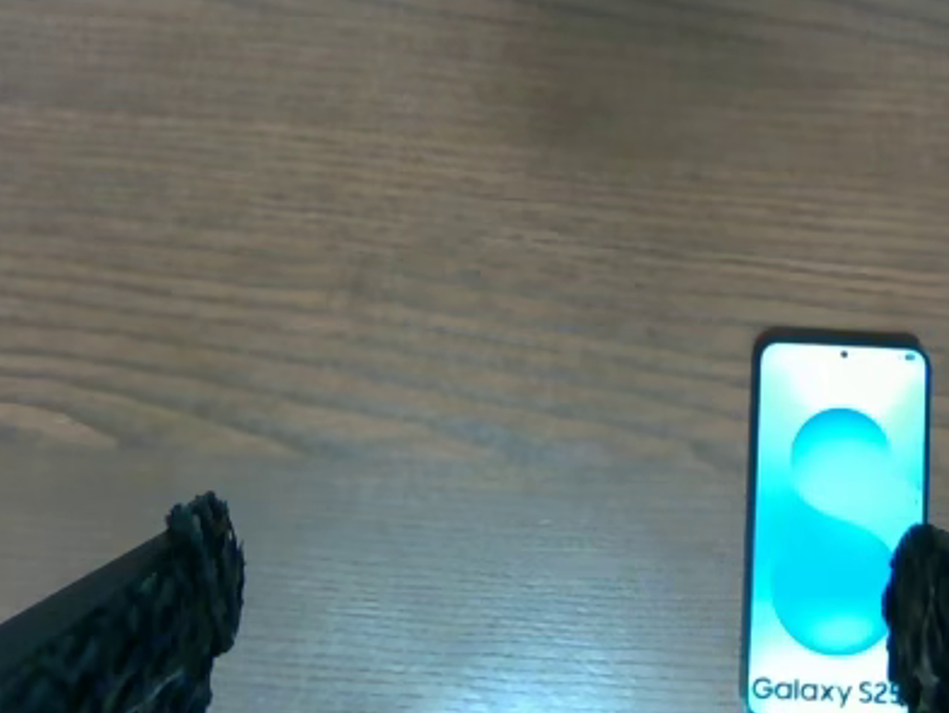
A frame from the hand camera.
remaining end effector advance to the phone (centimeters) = 21.1
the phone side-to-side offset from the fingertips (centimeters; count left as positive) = -11.7
